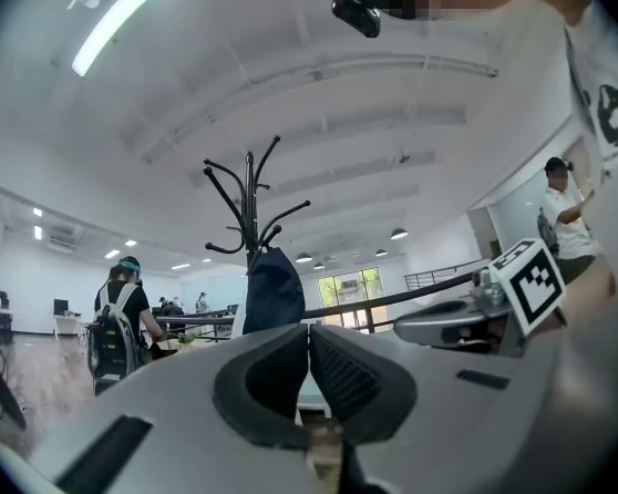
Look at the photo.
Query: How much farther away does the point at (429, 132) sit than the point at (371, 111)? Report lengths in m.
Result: 0.42
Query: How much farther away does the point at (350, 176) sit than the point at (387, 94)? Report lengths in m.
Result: 1.87
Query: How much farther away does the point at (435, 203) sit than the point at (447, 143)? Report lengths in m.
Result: 2.12
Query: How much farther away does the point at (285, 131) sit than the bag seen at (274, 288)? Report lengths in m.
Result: 1.89
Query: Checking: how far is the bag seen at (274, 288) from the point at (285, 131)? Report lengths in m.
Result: 2.69
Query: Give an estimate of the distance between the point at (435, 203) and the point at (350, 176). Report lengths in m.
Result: 3.63
